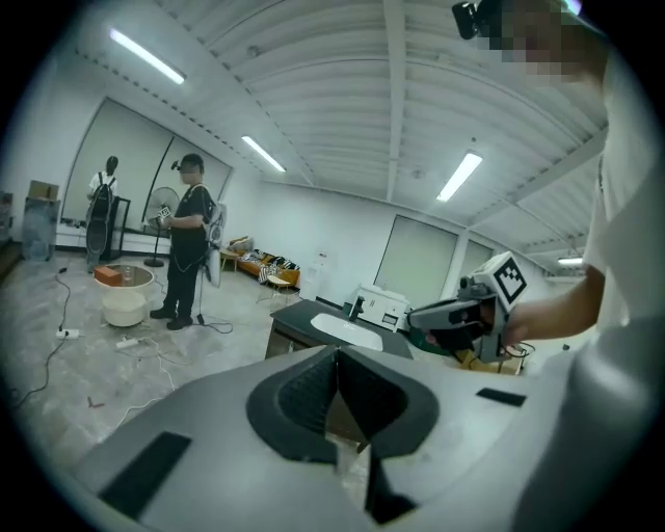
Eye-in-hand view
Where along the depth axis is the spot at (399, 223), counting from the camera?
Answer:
Approx. 354.5 cm
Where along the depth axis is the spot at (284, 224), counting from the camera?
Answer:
Approx. 411.5 cm
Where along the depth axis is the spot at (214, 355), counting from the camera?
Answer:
Approx. 106.7 cm
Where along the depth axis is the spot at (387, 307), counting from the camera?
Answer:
Approx. 298.5 cm
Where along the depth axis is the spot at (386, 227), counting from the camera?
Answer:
Approx. 359.5 cm
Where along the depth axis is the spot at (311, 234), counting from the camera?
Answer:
Approx. 394.8 cm
